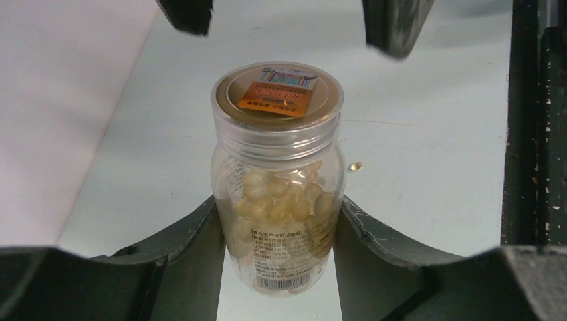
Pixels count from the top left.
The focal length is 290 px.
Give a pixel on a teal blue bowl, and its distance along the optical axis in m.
can't see any teal blue bowl
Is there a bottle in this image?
yes
